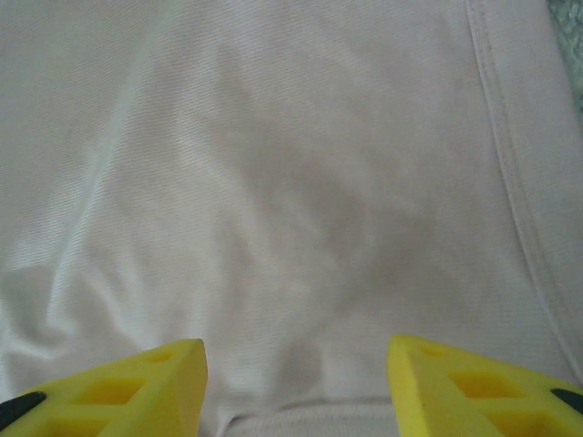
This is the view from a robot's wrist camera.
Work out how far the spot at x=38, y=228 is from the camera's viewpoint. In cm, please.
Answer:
Depth: 20.0 cm.
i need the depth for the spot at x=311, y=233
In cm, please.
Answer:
Estimated at 15.1 cm.
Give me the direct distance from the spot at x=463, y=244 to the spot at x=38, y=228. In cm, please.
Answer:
Close to 21.9 cm.
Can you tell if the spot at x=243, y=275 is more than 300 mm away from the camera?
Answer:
no
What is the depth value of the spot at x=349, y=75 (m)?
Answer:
Roughly 0.150 m from the viewpoint.
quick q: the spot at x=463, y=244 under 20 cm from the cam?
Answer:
yes
